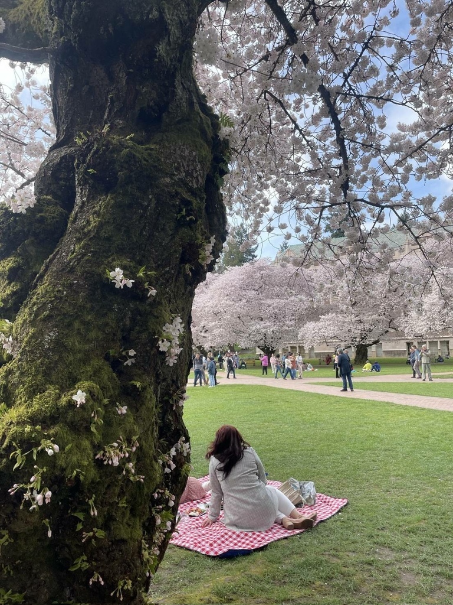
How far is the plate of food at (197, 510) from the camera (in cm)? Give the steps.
Opposite edges: (186, 513), (206, 508)
Real size: about 22.8 cm
Size in the image = sqrt((206 - 186)^2 + (513 - 508)^2) = 21 px
Focal length: about 410 px
Distance from the camera = focal length * real size / size in the image = 410 * 22.8 / 21 = 445.1 cm
